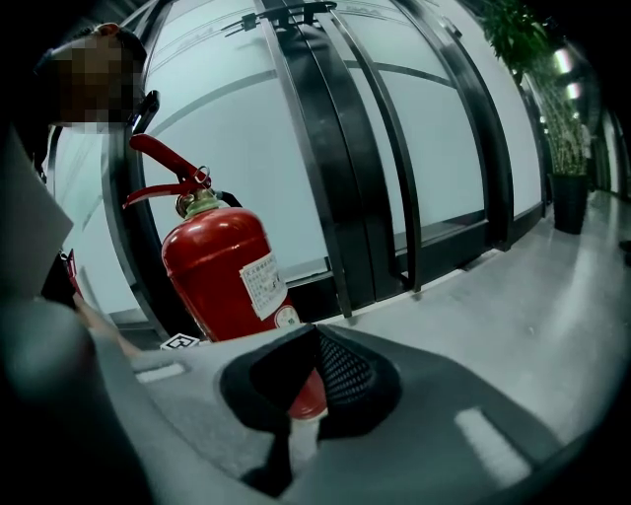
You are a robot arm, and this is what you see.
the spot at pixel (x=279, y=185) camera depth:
0.388 metres
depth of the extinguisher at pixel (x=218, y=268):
0.124 metres
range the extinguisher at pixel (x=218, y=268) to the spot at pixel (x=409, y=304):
0.555 metres
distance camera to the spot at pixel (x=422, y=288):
0.492 metres
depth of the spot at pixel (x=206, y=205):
0.138 metres
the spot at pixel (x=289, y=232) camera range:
0.427 metres
